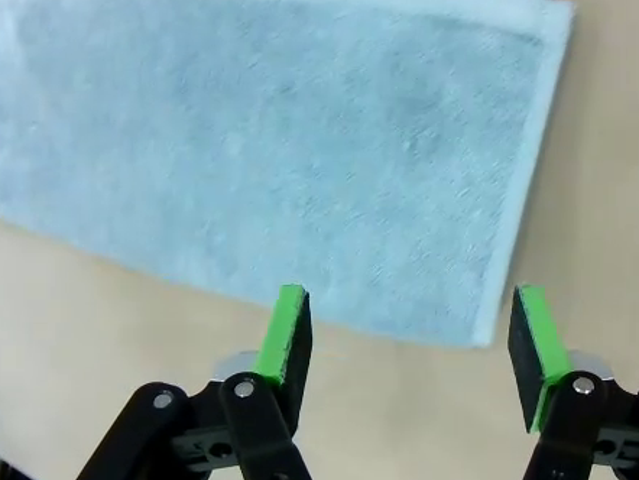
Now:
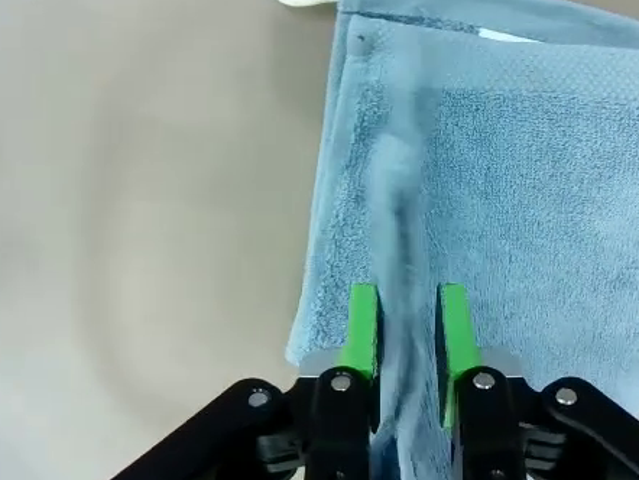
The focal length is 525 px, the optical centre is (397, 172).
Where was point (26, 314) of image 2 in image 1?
out of view
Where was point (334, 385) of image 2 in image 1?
on the gripper
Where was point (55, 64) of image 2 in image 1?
out of view
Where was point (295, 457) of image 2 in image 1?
on the gripper
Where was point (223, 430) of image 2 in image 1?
on the gripper
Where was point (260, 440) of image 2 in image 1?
on the gripper
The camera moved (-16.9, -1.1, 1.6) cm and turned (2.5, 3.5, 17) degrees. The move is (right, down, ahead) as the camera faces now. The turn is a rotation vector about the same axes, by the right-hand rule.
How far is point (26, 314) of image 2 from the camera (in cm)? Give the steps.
In image 1: out of view, so can't triangulate
Depth by eye ≈ 25.9 cm
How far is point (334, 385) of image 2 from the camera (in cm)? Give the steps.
In image 1: it moves with the camera, so can't triangulate
Depth by eye ≈ 10.1 cm
